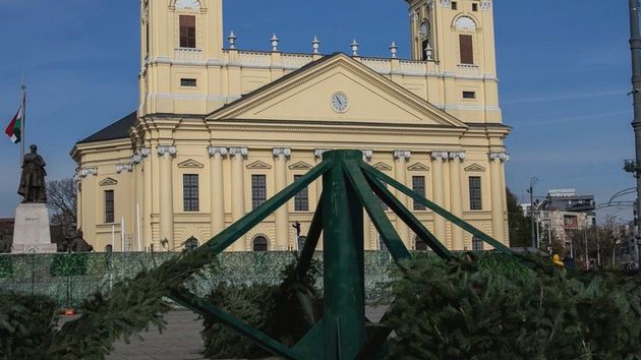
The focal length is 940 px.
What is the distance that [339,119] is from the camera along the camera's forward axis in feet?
214

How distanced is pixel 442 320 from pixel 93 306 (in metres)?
4.56

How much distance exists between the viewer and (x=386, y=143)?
66.1 meters

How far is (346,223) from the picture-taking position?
11.8 m

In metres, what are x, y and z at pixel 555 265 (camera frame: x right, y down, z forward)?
(2.40, 0.88, 9.57)

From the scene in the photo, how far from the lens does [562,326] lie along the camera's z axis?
691 cm

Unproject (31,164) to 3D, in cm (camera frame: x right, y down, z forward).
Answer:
(-974, -54, 3180)

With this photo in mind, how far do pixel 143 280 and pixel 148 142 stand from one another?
172 feet

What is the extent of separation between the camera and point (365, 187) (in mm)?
11618

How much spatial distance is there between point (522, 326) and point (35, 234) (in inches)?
1090

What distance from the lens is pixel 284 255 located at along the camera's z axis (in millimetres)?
36679

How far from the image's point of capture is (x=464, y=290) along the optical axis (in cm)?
713

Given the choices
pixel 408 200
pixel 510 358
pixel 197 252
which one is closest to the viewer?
pixel 510 358

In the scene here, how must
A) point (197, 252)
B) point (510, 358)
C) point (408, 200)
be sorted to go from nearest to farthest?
1. point (510, 358)
2. point (197, 252)
3. point (408, 200)

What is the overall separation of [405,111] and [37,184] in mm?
37470

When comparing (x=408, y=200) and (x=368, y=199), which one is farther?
(x=408, y=200)

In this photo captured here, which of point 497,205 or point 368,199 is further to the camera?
point 497,205

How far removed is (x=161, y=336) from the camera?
73.7 feet

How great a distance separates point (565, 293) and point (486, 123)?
63.7m

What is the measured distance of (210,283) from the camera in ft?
107

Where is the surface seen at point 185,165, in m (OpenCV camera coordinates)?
(-8.92, -0.99, 62.37)

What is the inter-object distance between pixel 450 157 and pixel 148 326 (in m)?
58.9

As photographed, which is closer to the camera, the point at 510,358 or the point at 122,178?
the point at 510,358
